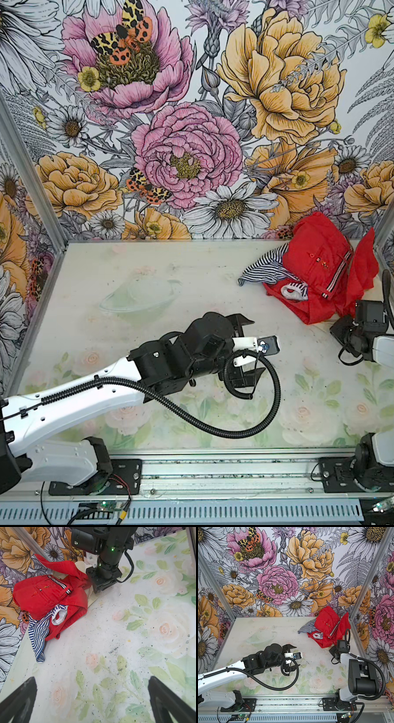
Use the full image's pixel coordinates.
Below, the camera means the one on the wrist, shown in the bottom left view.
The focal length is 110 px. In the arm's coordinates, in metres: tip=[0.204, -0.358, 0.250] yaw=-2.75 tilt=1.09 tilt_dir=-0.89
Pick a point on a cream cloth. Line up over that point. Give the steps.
Cream cloth: at (92, 598)
Spot straight below the gripper: (139, 690)
Gap right in the picture ≈ -0.116 m
Gap up in the picture ≈ 0.300 m
Picture right, in the arm's axes = (cos(yaw), sin(yaw)) = (cos(-2.75), sin(-2.75)) = (-0.924, -0.382)
Picture up, in the arm's axes = (-sin(yaw), cos(yaw)) = (0.382, -0.924)
Move = gap right × picture right + gap up × picture up = -0.116 × (-0.924, -0.382) + 0.300 × (0.382, -0.924) = (0.222, -0.233) m
Goal = tip + move = (0.204, -0.358) + (0.222, -0.233) = (0.426, -0.591) m
Length of the move = √(0.222² + (-0.233)²) = 0.322 m
Lined up before moving (within 0.02 m)? 0.322 ≥ 0.02, so no
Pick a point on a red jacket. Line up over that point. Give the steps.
Red jacket: at (47, 597)
Spot straight below the gripper: (139, 690)
Gap right in the picture ≈ -0.252 m
Gap up in the picture ≈ 0.286 m
Picture right, in the arm's axes = (cos(yaw), sin(yaw)) = (cos(-2.75), sin(-2.75)) = (-0.924, -0.382)
Picture up, in the arm's axes = (-sin(yaw), cos(yaw)) = (0.382, -0.924)
Move = gap right × picture right + gap up × picture up = -0.252 × (-0.924, -0.382) + 0.286 × (0.382, -0.924) = (0.342, -0.168) m
Goal = tip + move = (0.204, -0.358) + (0.342, -0.168) = (0.546, -0.526) m
Length of the move = √(0.342² + (-0.168)²) = 0.381 m
Lined up before moving (within 0.02 m)? 0.381 ≥ 0.02, so no
